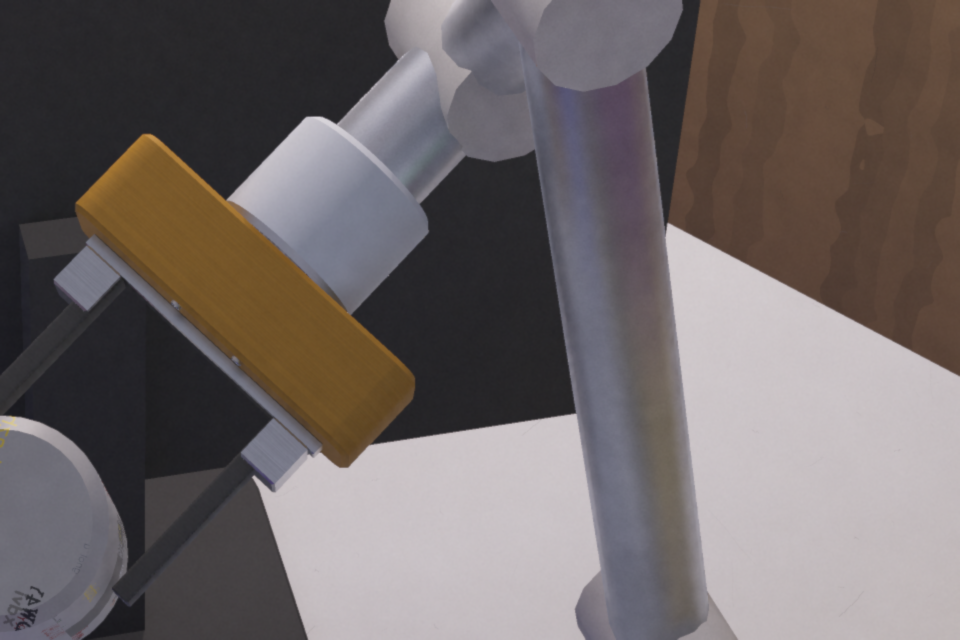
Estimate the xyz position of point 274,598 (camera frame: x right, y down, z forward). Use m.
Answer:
(-0.109, 0.148, 1.712)

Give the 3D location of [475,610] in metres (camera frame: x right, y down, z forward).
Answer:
(-0.002, 0.156, 1.730)

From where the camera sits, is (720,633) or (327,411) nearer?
(327,411)

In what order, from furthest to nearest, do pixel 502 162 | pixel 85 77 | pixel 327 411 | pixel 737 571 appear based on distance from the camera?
pixel 737 571, pixel 502 162, pixel 85 77, pixel 327 411

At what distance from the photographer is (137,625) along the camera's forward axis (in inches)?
66.35

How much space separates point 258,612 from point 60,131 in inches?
13.25

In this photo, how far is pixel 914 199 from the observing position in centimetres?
224.6

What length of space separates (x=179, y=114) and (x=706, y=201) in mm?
930

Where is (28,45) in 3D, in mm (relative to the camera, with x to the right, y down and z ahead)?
(-202, -123, 1443)

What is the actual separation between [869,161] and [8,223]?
0.893 metres

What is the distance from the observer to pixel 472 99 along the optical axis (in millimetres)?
1342

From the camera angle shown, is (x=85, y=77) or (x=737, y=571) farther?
(x=737, y=571)

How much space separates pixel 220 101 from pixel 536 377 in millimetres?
272

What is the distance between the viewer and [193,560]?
172.8 centimetres

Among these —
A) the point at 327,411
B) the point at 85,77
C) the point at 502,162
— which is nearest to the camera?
the point at 327,411

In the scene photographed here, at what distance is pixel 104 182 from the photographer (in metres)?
1.330

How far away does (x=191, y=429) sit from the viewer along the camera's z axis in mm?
1637

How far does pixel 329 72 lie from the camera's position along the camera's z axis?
1503 mm

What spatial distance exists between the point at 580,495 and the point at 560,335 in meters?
0.161

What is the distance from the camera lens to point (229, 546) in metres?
1.738

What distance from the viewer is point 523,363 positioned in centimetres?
167.2

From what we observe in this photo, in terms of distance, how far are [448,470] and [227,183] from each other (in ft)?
1.077
